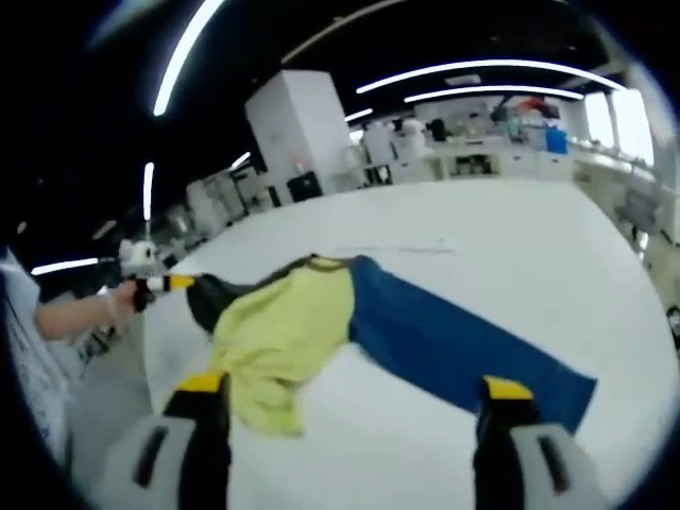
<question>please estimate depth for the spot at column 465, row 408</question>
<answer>0.160 metres</answer>
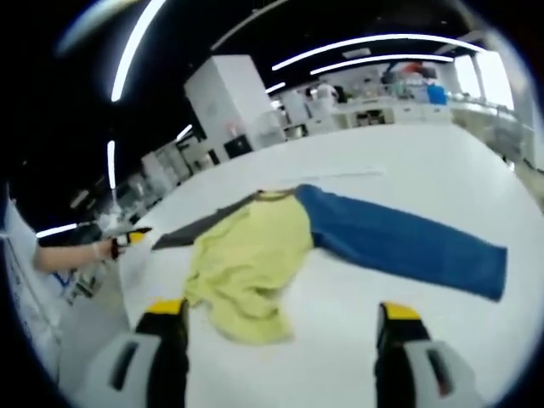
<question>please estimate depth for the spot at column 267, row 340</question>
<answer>0.167 metres</answer>
